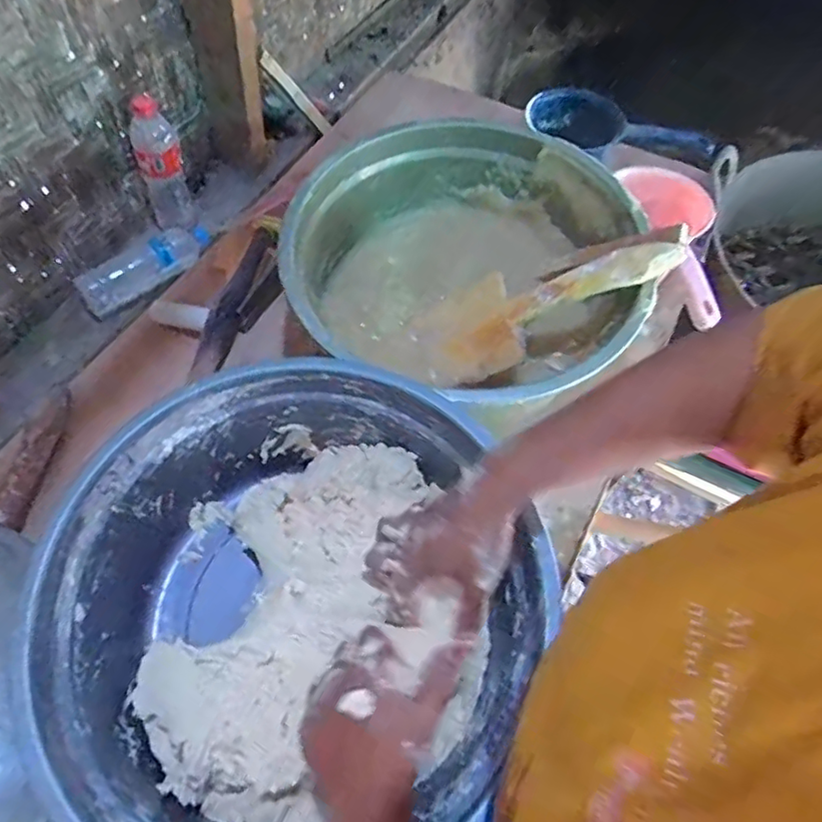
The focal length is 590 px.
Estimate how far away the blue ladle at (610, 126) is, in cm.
86.4
